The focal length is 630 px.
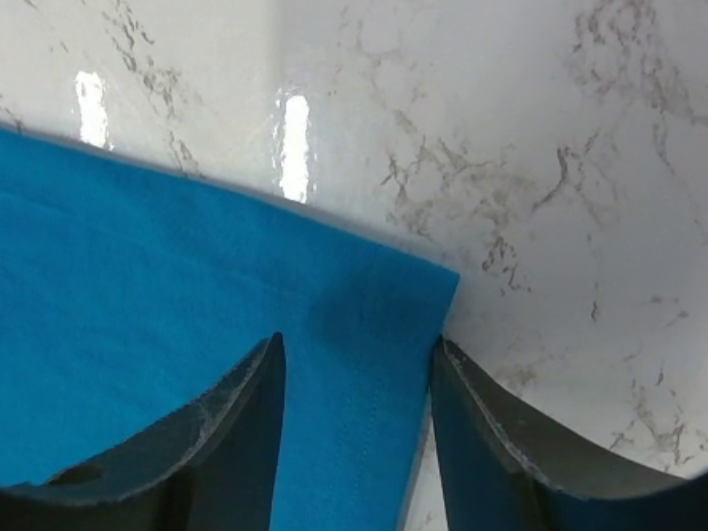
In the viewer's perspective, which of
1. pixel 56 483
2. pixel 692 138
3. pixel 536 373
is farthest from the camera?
pixel 536 373

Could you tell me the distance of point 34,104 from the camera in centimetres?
16.4

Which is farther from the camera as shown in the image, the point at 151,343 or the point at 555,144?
the point at 151,343

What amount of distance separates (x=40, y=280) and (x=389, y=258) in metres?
0.11

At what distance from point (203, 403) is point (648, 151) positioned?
0.319 ft

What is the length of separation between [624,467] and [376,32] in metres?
0.10

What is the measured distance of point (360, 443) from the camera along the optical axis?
0.17 metres

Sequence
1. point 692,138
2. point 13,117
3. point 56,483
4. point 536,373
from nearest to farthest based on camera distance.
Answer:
point 56,483, point 692,138, point 536,373, point 13,117

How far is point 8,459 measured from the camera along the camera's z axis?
216 mm

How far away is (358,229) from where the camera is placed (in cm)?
14.8

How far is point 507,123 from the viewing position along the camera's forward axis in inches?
5.11

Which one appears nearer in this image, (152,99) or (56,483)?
(56,483)

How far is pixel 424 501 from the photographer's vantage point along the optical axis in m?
0.17

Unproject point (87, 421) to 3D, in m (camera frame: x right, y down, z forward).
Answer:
(-0.084, 0.049, 0.197)

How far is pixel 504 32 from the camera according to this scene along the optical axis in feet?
0.41

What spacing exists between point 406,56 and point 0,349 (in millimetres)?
157

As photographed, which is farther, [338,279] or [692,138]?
[338,279]

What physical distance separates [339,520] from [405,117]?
115 millimetres

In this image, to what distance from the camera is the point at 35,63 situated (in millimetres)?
160

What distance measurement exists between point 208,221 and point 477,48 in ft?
0.25

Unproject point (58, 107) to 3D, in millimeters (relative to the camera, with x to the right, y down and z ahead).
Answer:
(-77, -41, 163)

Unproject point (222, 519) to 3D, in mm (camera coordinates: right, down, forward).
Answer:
(-18, 35, 86)

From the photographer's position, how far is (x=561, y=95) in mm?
125
